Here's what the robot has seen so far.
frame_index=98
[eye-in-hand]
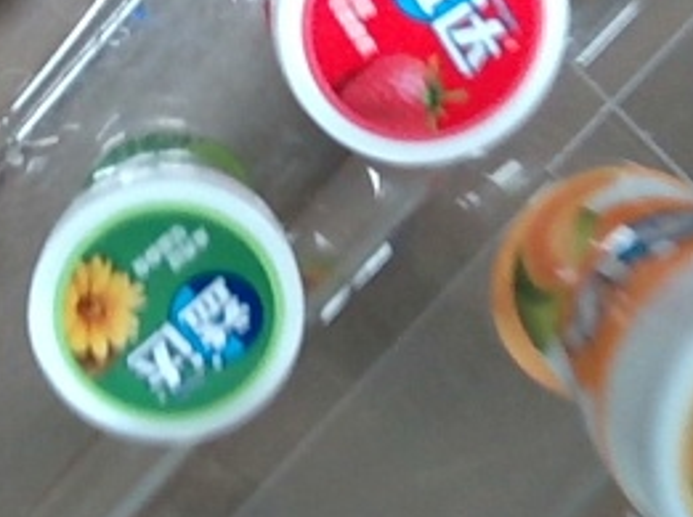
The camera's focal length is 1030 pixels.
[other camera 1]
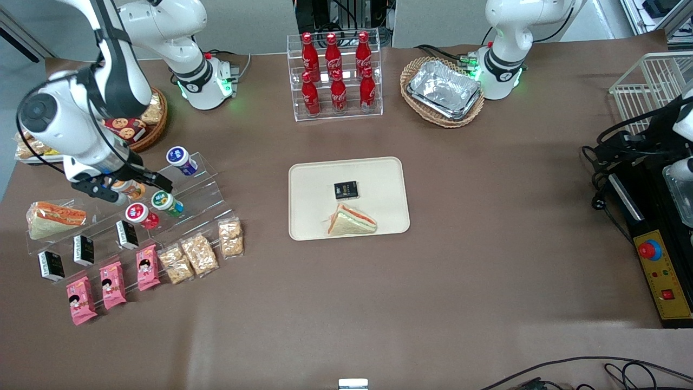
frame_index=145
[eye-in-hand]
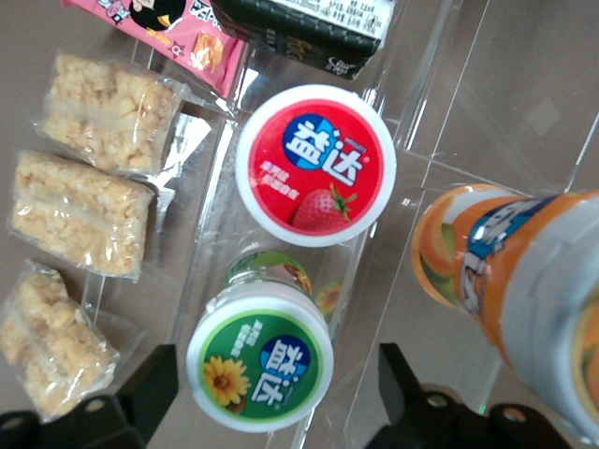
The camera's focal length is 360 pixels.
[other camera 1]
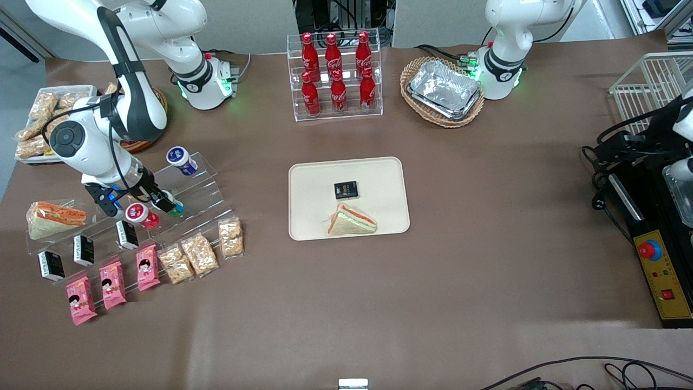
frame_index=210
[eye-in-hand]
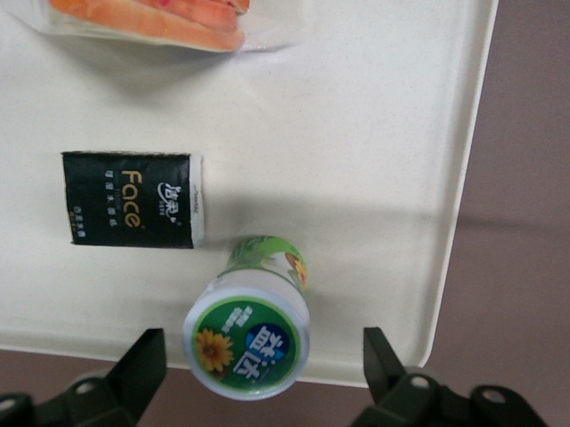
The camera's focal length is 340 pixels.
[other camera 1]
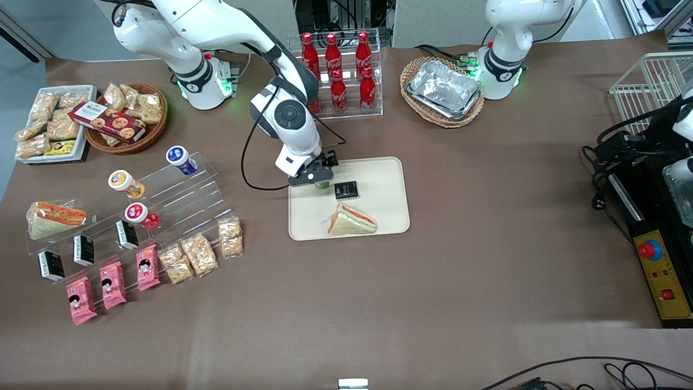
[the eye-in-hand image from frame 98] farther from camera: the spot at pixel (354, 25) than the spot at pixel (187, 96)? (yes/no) no
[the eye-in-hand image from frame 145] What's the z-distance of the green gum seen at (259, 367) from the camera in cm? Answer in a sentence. The camera is 13.1 cm from the green gum seen at (259, 367).
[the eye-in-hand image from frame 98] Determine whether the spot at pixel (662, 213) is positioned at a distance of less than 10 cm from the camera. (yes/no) no
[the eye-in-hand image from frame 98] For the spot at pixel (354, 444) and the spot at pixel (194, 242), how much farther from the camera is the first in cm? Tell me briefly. 19.9 cm.
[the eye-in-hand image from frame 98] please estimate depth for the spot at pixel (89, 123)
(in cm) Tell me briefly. Looks like 35.3 cm.
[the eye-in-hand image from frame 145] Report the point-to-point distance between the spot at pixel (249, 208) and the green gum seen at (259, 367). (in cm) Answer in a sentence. I get 5.8 cm.
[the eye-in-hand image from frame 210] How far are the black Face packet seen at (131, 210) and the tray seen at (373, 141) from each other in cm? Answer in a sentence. It comes to 14.4 cm.
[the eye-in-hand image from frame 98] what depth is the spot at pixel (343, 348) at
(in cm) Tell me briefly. Approximately 38.8 cm.
